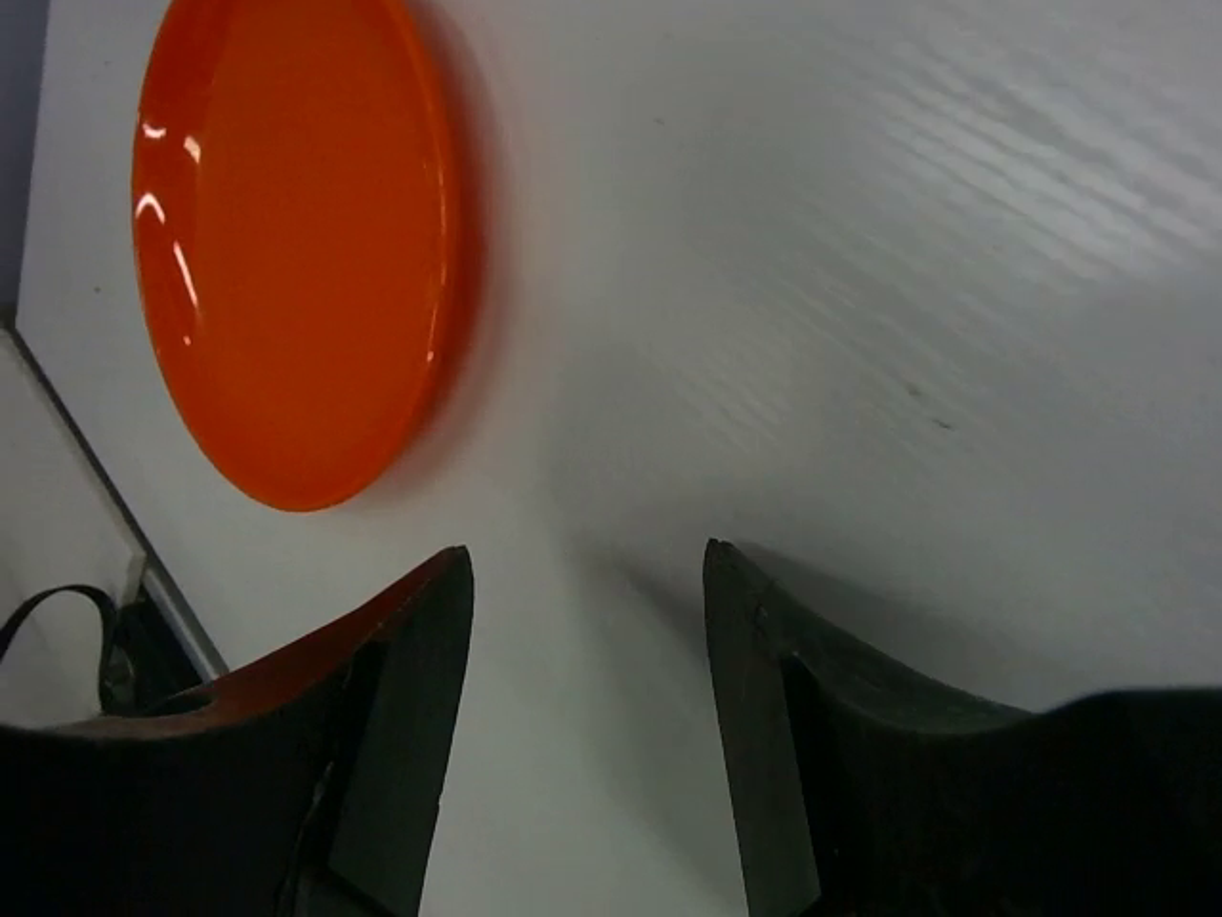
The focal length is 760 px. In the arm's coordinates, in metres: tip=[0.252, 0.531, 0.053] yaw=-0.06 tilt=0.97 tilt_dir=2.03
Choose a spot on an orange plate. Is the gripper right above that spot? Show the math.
Orange plate: at (294, 170)
Spot straight below the gripper: (634, 548)
Offset right in the picture ≈ -0.105 m
Offset up in the picture ≈ 0.097 m
Picture right, in the arm's axes = (cos(yaw), sin(yaw)) = (cos(-0.06), sin(-0.06)) = (0.998, -0.060)
Picture up, in the arm's axes = (-sin(yaw), cos(yaw)) = (0.060, 0.998)
Move = offset right · picture right + offset up · picture up = -0.105 · (0.998, -0.060) + 0.097 · (0.060, 0.998) = (-0.099, 0.103) m
New position = tip + move = (0.252, 0.531) + (-0.099, 0.103) = (0.153, 0.634) m
Length of the move = √((-0.099)² + 0.103²) = 0.143 m
Lined up (within 0.02 m)? 0.143 ≥ 0.02, so no
